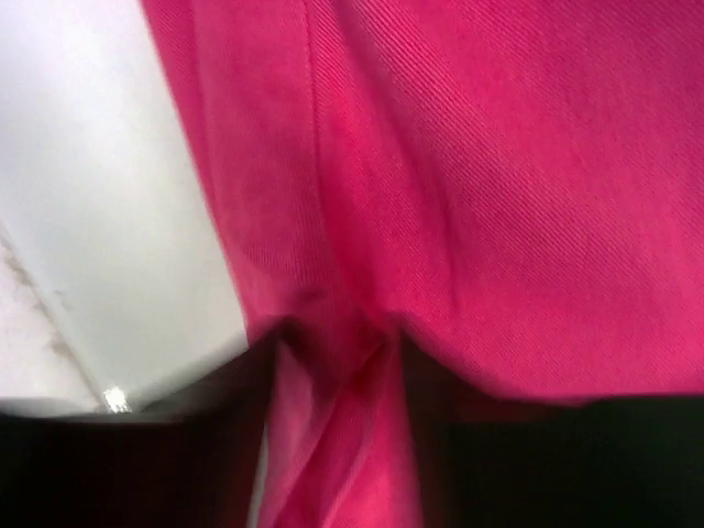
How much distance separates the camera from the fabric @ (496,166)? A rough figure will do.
Its depth is about 15cm.
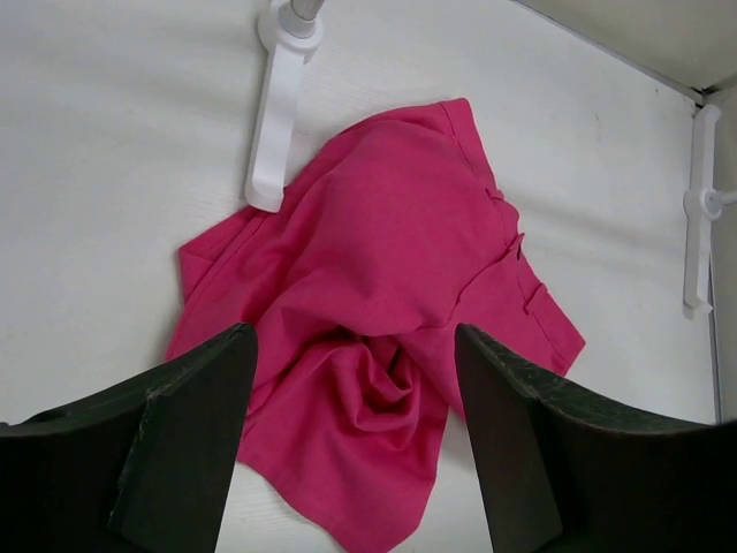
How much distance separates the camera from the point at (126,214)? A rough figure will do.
Its depth is about 36cm.
